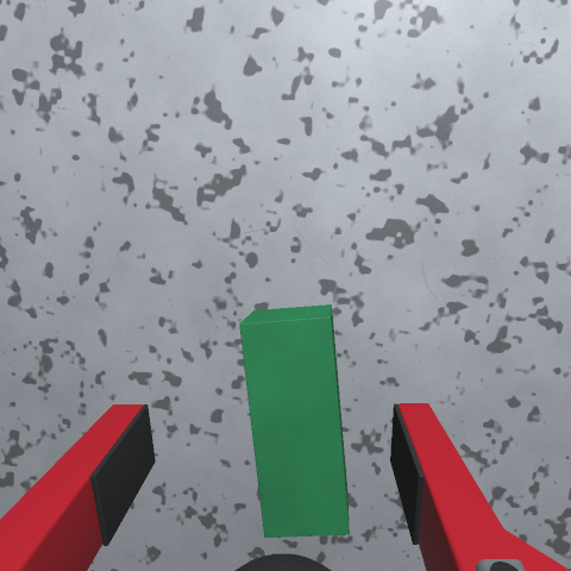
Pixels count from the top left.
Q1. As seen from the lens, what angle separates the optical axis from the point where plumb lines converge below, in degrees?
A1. 11°

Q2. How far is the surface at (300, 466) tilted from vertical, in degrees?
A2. 90°

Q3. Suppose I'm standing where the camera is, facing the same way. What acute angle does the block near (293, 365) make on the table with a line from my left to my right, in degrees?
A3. 84°

